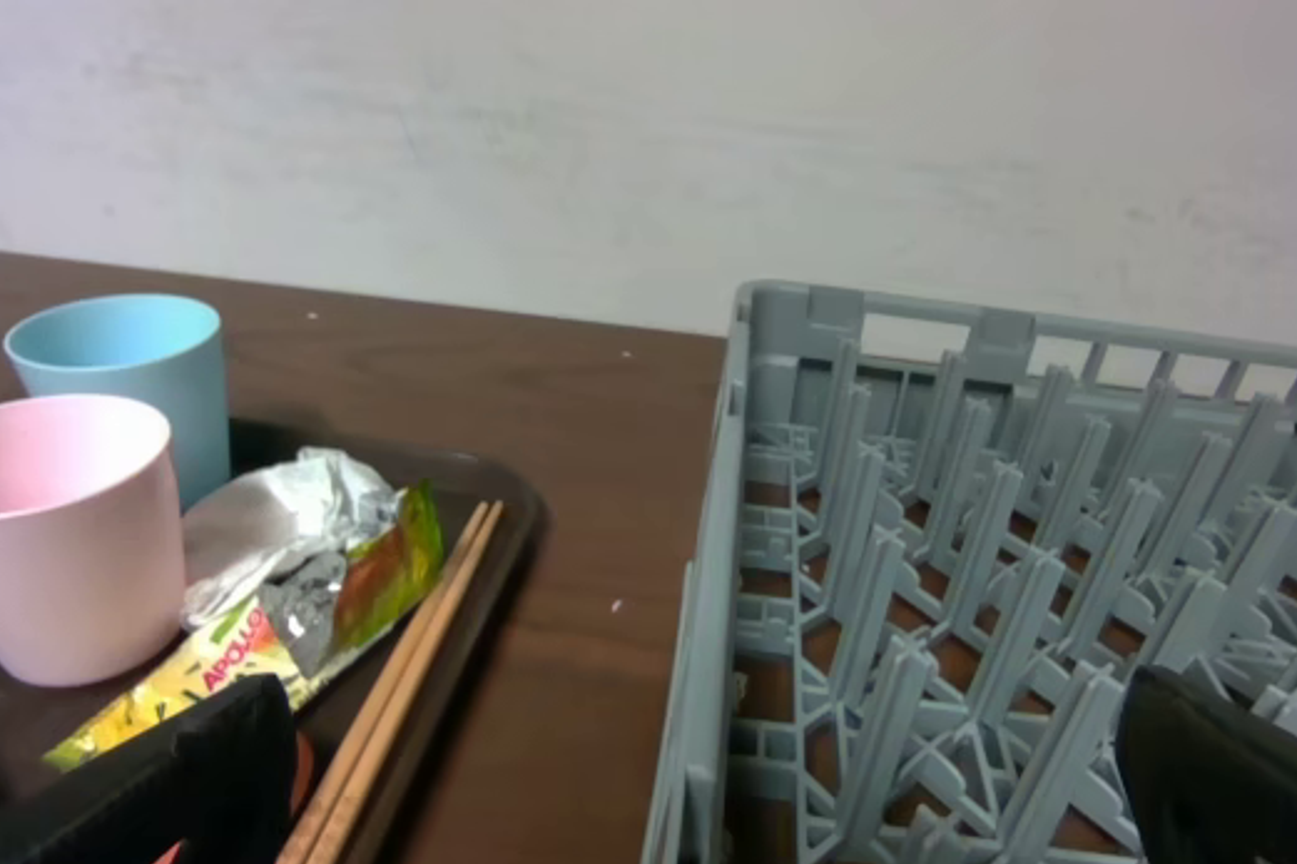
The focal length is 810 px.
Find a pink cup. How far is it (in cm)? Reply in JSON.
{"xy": [60, 571], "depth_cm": 24.5}
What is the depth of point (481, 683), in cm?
30.8
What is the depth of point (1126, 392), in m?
0.421
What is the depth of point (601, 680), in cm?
31.5
